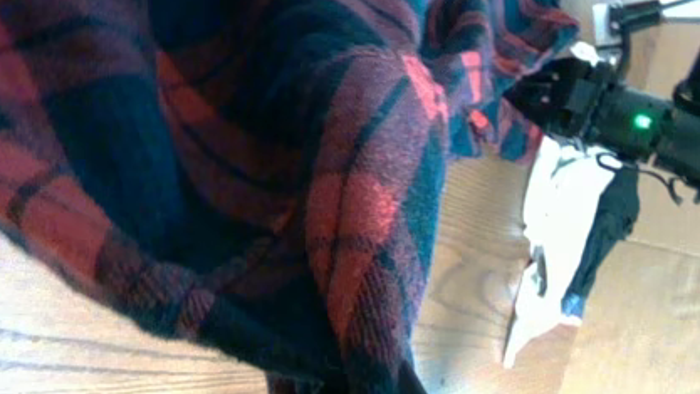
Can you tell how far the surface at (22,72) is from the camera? 19.0 centimeters.
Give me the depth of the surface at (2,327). Around 23.9 centimeters.
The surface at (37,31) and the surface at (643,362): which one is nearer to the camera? The surface at (37,31) is closest.
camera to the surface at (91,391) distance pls It's 27.8 centimeters away.
